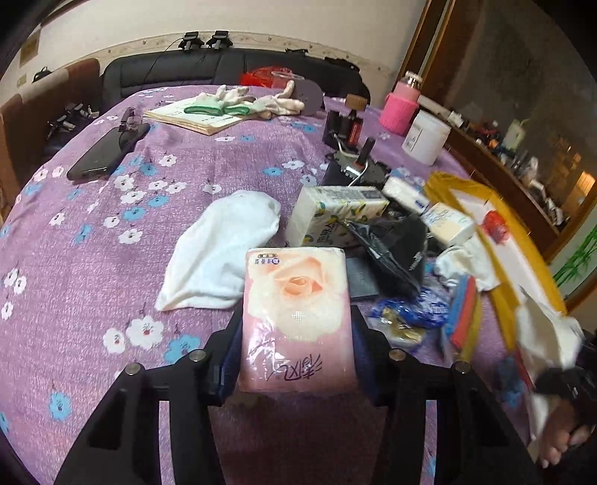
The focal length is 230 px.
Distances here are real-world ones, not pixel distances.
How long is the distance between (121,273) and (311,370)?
14.8 centimetres

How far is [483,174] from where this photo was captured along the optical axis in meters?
0.764

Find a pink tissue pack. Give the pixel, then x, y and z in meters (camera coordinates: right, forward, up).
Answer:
(296, 313), at (0.000, 0.106, -0.029)

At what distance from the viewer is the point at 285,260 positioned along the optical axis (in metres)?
0.123

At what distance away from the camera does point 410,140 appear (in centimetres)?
42.1

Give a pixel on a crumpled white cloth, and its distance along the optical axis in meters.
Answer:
(219,250), 0.149 meters

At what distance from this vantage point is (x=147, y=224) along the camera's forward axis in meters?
0.167

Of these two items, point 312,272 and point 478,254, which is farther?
point 478,254

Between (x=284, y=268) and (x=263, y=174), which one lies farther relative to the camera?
(x=263, y=174)

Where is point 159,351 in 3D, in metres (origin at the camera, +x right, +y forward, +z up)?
(-0.083, 0.111, -0.062)

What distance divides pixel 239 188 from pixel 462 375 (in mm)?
229

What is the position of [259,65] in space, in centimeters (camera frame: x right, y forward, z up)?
(-22.8, 104.6, 112.7)

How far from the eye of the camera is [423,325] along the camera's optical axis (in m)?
0.143

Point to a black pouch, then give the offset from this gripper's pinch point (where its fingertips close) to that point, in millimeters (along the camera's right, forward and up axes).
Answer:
(395, 246), offset (68, 17, 38)

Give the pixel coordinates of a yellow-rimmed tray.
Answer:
(500, 298)

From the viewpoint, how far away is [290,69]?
112.2cm

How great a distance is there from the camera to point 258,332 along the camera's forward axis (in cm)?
9.9

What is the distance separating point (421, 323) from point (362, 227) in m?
0.083

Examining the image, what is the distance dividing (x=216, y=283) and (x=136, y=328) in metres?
0.065

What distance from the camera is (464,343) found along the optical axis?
0.442 ft

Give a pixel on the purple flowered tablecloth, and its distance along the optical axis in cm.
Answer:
(112,231), 15.1 cm

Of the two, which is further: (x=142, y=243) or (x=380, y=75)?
(x=380, y=75)
